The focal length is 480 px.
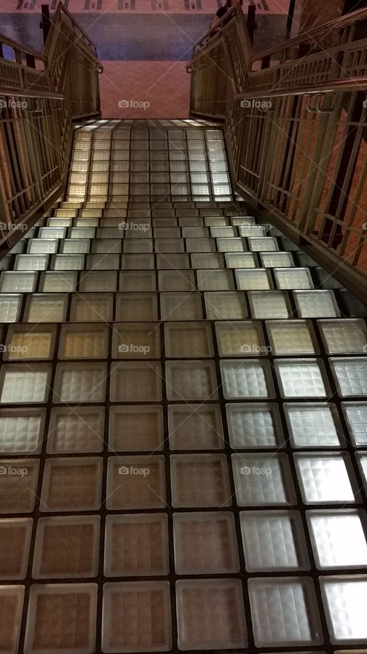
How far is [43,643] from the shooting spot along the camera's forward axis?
141cm

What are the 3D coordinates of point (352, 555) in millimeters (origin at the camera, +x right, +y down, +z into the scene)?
(537, 727, 1571)

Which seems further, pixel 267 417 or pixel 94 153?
pixel 94 153

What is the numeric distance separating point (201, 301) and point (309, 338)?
0.54 m

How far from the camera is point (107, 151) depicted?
5.36 meters

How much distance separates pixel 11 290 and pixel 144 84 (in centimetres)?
669

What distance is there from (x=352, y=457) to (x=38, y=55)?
370 centimetres

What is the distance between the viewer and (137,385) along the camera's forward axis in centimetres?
196

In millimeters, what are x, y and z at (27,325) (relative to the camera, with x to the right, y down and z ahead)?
(-690, -7, 2120)

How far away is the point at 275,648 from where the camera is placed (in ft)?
4.66

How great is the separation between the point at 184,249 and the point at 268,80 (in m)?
2.08

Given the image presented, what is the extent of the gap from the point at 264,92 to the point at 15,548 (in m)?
3.20

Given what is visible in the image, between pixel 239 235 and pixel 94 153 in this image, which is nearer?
pixel 239 235

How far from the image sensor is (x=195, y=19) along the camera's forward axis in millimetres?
9036

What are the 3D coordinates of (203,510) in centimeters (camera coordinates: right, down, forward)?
(7, 62, 165)

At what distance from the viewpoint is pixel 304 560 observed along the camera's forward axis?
5.11 ft

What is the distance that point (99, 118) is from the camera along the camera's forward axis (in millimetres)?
7037

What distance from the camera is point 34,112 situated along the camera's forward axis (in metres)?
3.48

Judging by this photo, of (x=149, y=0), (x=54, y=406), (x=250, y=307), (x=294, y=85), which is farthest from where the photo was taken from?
(x=149, y=0)

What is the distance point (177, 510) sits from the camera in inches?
65.0

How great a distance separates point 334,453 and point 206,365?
0.60m

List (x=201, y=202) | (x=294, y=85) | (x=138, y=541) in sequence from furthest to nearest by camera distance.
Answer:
1. (x=201, y=202)
2. (x=294, y=85)
3. (x=138, y=541)

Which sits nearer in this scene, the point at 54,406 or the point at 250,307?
the point at 54,406
